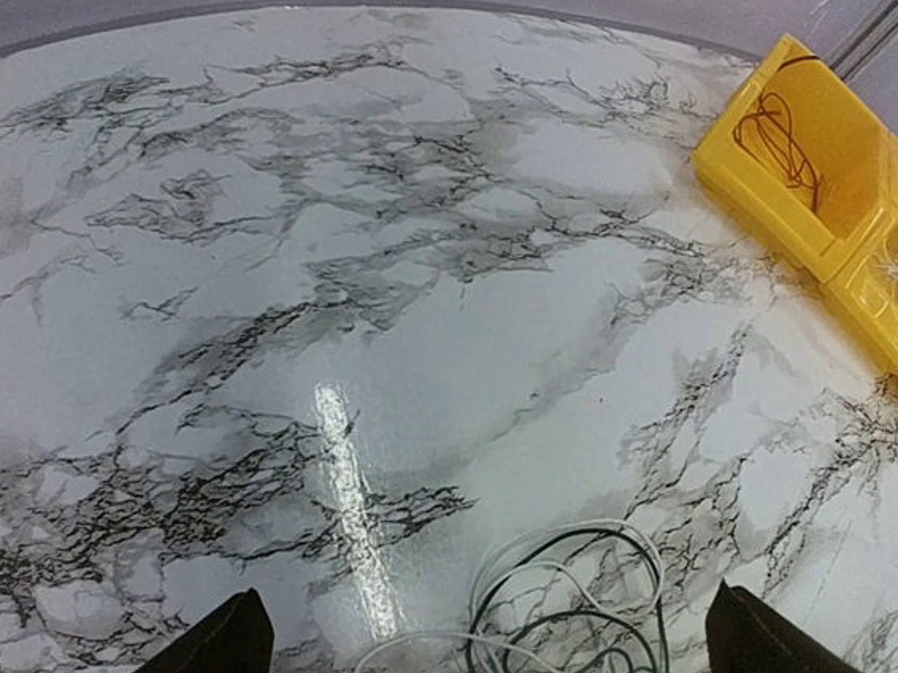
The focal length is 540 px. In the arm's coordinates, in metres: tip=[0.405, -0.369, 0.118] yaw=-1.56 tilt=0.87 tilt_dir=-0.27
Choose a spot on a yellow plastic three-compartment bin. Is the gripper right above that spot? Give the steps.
Yellow plastic three-compartment bin: at (878, 203)
Where the gripper would land: (401, 596)
Error right in the picture ≈ 0.270 m
Error up in the picture ≈ 0.200 m
Picture right, in the arm's axes = (cos(yaw), sin(yaw)) = (cos(-1.56), sin(-1.56)) = (0.011, -1.000)
Picture up, in the arm's axes = (-sin(yaw), cos(yaw)) = (1.000, 0.011)
Move = error right × picture right + error up × picture up = 0.270 × (0.011, -1.000) + 0.200 × (1.000, 0.011) = (0.203, -0.268) m
Target = tip + move = (0.405, -0.369) + (0.203, -0.268) = (0.608, -0.637) m
Length of the move = √(0.203² + (-0.268)²) = 0.336 m
Lined up (within 0.02 m)? 0.336 ≥ 0.02, so no
